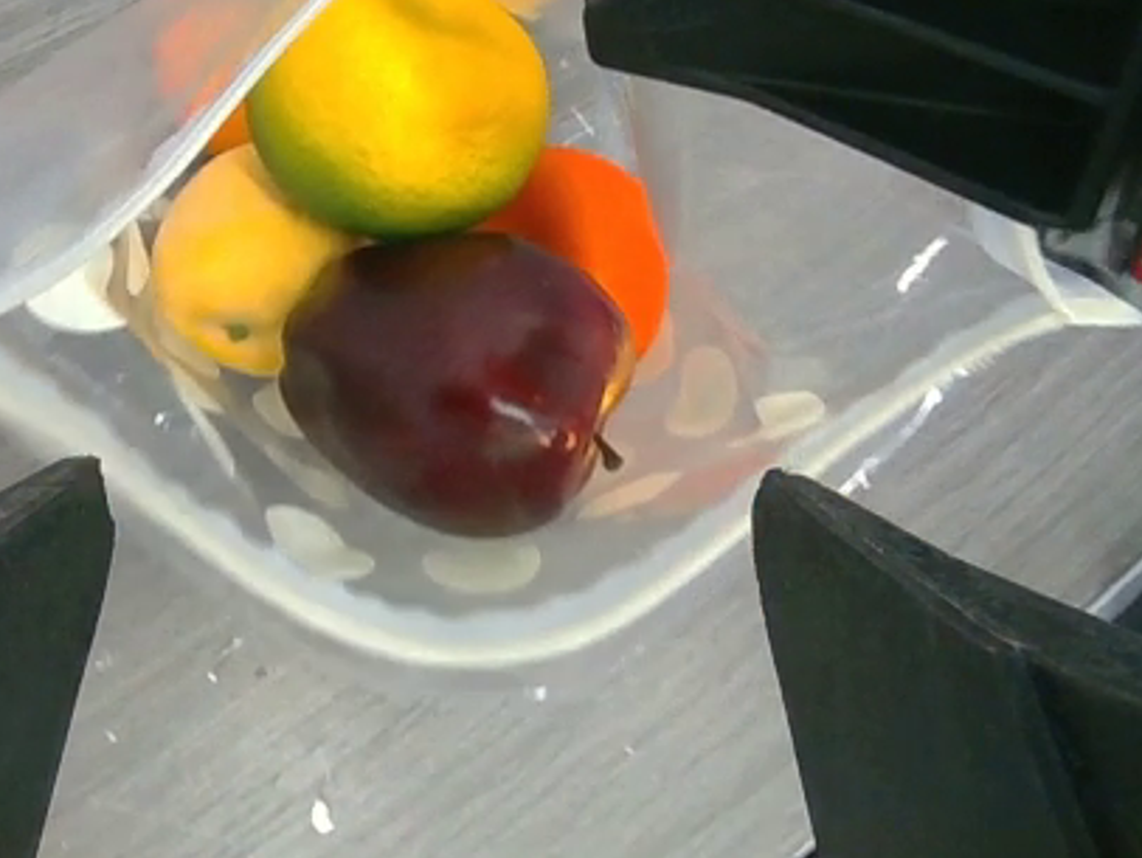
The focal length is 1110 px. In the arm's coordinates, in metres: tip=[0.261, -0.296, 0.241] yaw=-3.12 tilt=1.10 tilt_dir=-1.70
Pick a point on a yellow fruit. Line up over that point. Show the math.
Yellow fruit: at (403, 116)
Spot straight below the gripper: (245, 543)
Error right in the picture ≈ 0.017 m
Error up in the picture ≈ 0.092 m
Picture right, in the arm's axes = (cos(yaw), sin(yaw)) = (cos(-3.12), sin(-3.12)) = (-1.000, -0.022)
Picture up, in the arm's axes = (-sin(yaw), cos(yaw)) = (0.022, -1.000)
Move = error right × picture right + error up × picture up = 0.017 × (-1.000, -0.022) + 0.092 × (0.022, -1.000) = (-0.015, -0.092) m
Target = tip + move = (0.261, -0.296) + (-0.015, -0.092) = (0.246, -0.388) m
Distance to move = √((-0.015)² + (-0.092)²) = 0.093 m
Lined up before moving (within 0.02 m)? 0.093 ≥ 0.02, so no
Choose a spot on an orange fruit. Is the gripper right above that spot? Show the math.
Orange fruit: at (578, 209)
Spot straight below the gripper: (245, 543)
Error right in the picture ≈ 0.079 m
Error up in the picture ≈ 0.091 m
Picture right, in the arm's axes = (cos(yaw), sin(yaw)) = (cos(-3.12), sin(-3.12)) = (-1.000, -0.022)
Picture up, in the arm's axes = (-sin(yaw), cos(yaw)) = (0.022, -1.000)
Move = error right × picture right + error up × picture up = 0.079 × (-1.000, -0.022) + 0.091 × (0.022, -1.000) = (-0.077, -0.093) m
Target = tip + move = (0.261, -0.296) + (-0.077, -0.093) = (0.184, -0.389) m
Distance to move = √((-0.077)² + (-0.093)²) = 0.121 m
Lined up (within 0.02 m)? 0.121 ≥ 0.02, so no
